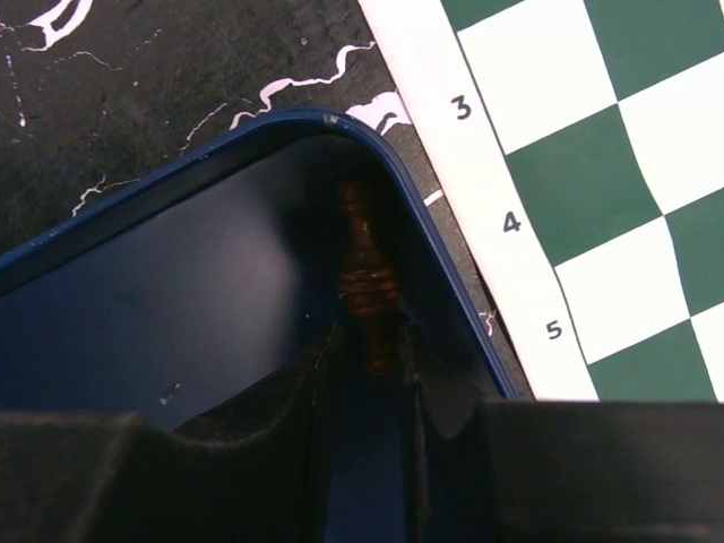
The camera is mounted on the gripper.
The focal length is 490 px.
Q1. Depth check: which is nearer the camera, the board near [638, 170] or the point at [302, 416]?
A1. point at [302, 416]

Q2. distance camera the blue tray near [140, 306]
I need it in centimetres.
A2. 15.2

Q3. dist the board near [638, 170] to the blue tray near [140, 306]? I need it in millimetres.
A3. 156

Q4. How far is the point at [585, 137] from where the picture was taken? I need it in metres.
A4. 0.142

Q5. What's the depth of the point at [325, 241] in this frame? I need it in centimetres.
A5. 14.8

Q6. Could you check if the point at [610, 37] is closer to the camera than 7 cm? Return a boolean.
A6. False

